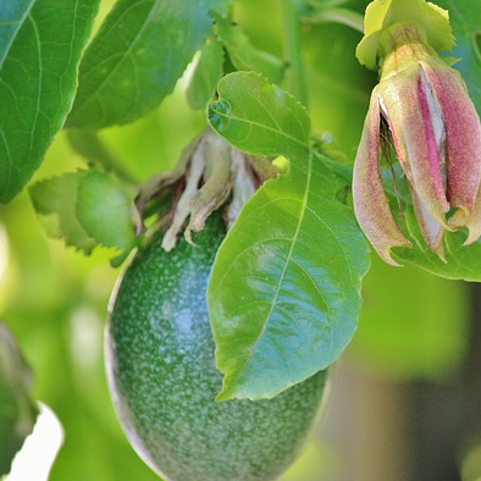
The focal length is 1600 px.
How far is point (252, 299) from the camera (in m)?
0.321
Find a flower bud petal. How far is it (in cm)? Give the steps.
Pixel: (374, 191)
Edges: (374, 89), (382, 259)
Size in the image = √((382 - 374)² + (259 - 89)²) = 170 px
Real size ≈ 3.3 cm
Depth = focal length · real size / size in the image = 1600 · 3.3 / 170 = 31.1 cm
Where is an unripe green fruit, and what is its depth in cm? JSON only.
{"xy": [191, 381], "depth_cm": 35.7}
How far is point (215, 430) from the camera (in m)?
0.361
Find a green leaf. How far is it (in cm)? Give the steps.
Pixel: (281, 250)
Edges: (274, 87), (286, 387)
Size in the image = √((286 - 274)² + (387 - 87)²) = 300 px
Real size ≈ 6.1 cm
Depth = focal length · real size / size in the image = 1600 · 6.1 / 300 = 32.5 cm
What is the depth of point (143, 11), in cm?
36.1
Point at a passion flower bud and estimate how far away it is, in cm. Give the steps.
Pixel: (421, 147)
Edges: (409, 22), (433, 252)
Size in the image = √((433 - 409)² + (252 - 22)²) = 231 px
Real size ≈ 4.4 cm
Depth = focal length · real size / size in the image = 1600 · 4.4 / 231 = 30.5 cm
